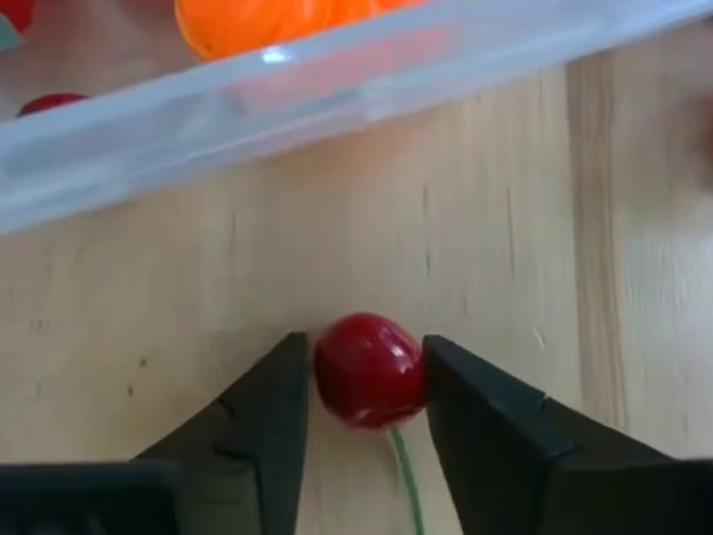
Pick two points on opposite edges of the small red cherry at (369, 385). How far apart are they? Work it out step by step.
True size ≈ 2.4 cm
Endpoints: (369, 313), (369, 429)
Size in the image = 429 - 313 = 116 px
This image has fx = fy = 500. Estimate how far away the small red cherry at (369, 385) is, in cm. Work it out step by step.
Depth = focal length · true size / size in the image = 500 · 2.4 / 116 = 10.3 cm
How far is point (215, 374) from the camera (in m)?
0.109
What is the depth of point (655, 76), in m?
0.119
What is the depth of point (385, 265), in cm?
11.3
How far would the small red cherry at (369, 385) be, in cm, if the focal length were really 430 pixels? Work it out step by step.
Depth = focal length · true size / size in the image = 430 · 2.4 / 116 = 8.9 cm
